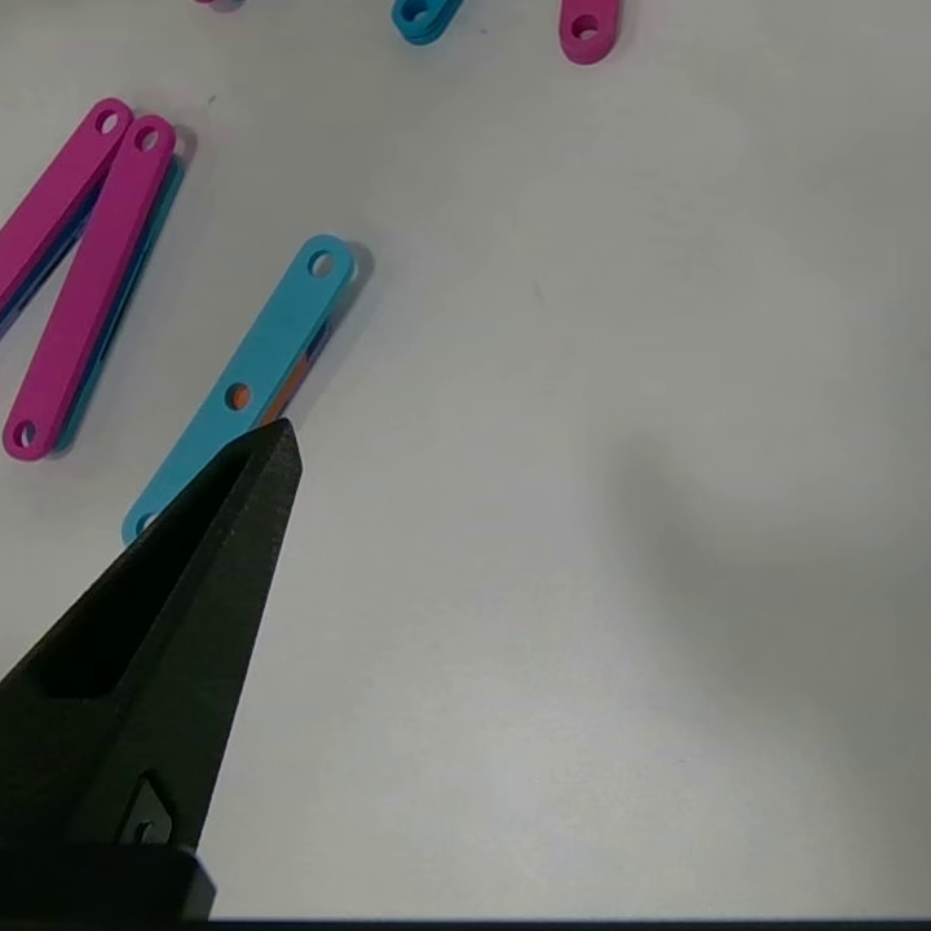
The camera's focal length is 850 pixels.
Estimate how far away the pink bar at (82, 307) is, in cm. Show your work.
True size ≈ 12.8 cm
Edges: (21, 458), (160, 117)
Apparent size = √((160 − 21)² + (458 − 117)²) = 368 px
Depth = focal length × true size / apparent size = 850 × 12.8 / 368 = 29.6 cm
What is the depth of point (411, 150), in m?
0.283
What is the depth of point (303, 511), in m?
0.267
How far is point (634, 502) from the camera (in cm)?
24.2
